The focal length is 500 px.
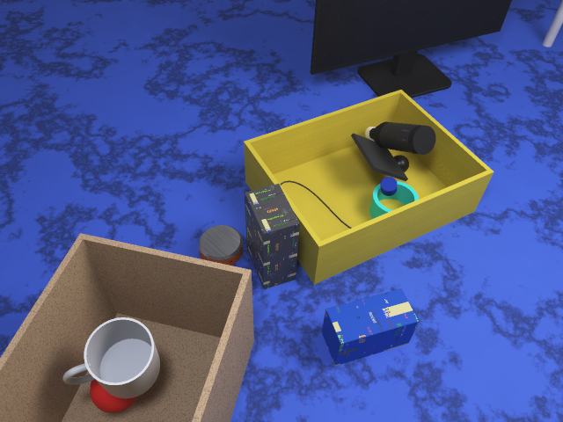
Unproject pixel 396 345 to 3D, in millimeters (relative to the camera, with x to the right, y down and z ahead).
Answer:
(196, 229, 851)

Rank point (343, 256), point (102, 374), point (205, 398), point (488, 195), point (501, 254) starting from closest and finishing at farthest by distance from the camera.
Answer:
point (205, 398), point (102, 374), point (343, 256), point (501, 254), point (488, 195)

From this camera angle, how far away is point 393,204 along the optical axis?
1.073 meters

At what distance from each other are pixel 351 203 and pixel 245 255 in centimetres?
26.0

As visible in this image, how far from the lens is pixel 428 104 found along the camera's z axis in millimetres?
1309

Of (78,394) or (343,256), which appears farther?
(343,256)

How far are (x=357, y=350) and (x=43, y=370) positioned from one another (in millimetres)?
470

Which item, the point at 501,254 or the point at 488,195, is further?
the point at 488,195

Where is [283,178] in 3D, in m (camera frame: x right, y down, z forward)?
(0.005, -0.074, 1.117)

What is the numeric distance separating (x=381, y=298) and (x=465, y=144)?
0.563 meters

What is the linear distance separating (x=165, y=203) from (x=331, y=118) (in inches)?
15.79

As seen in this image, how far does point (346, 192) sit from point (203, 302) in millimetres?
446

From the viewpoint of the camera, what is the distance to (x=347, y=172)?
1.132m

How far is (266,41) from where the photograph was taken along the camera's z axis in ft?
4.882

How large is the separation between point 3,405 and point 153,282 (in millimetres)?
249

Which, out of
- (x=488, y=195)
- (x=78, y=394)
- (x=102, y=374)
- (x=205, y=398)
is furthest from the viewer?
(x=488, y=195)

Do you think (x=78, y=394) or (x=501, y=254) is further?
(x=501, y=254)

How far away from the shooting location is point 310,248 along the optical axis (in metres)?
0.891

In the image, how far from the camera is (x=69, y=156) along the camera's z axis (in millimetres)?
1149

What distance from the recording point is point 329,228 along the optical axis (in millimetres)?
1026

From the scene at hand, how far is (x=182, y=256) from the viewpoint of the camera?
708 millimetres

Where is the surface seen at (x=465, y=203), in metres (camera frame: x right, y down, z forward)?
(0.376, -0.015, 1.017)

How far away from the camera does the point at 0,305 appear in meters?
0.896
